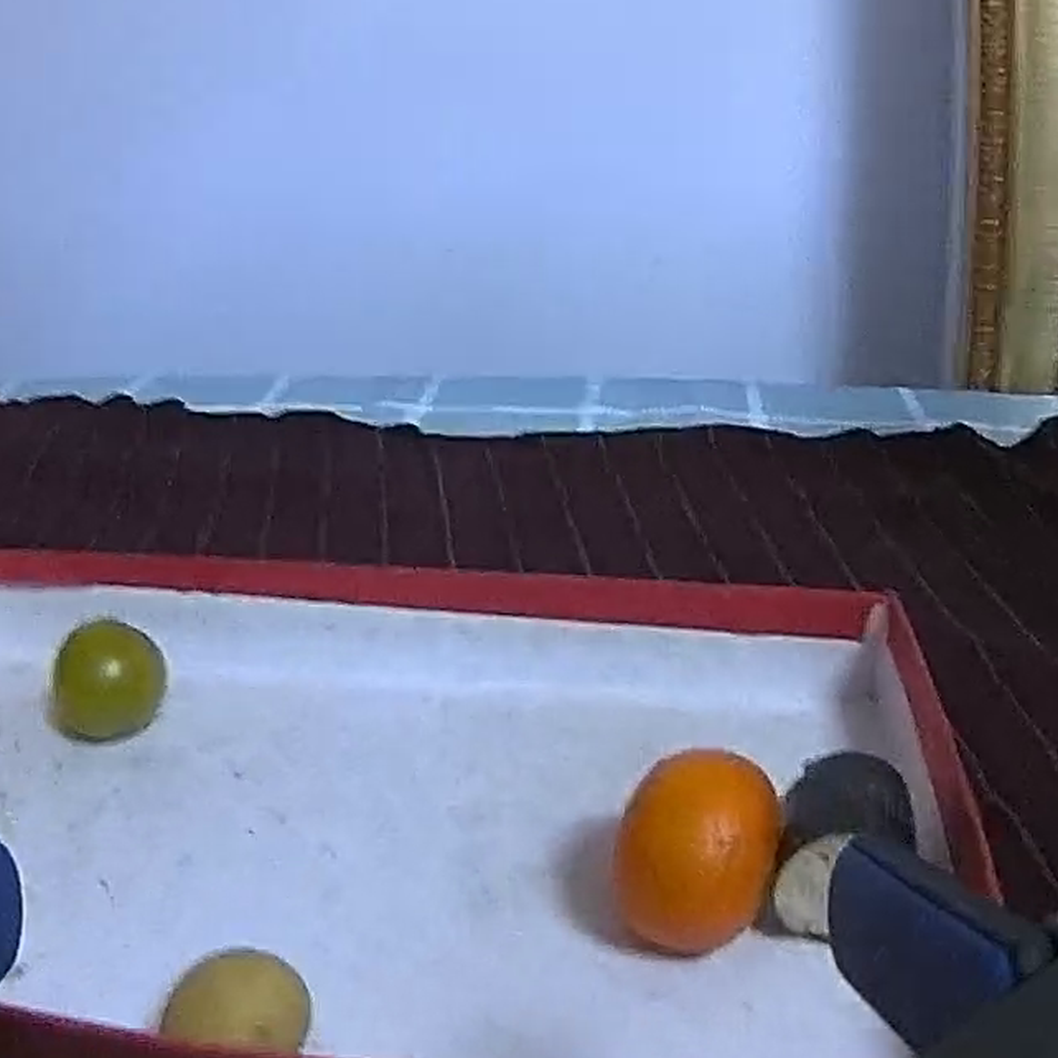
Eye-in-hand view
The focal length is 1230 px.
<question>If the arm adds an item to the left end of the row formed by the pale yellow fruit at [234, 1001] and the orange at [694, 849], which one does it go next to, the orange at [694, 849] or the pale yellow fruit at [234, 1001]?</question>
<answer>The pale yellow fruit.</answer>
<question>Reading the picture like a line of English text, which of the orange at [694, 849] or the green fruit at [109, 679] would you reach first?</question>
<answer>The green fruit.</answer>
<question>A horizontal line sweeps up the photo from the bottom edge. Which of the orange at [694, 849] or the green fruit at [109, 679] does it touch first?</question>
<answer>The orange.</answer>
<question>Dragging the pale yellow fruit at [234, 1001] to the right in the image: toward the centre or away from the centre?</question>
<answer>Toward the centre.</answer>
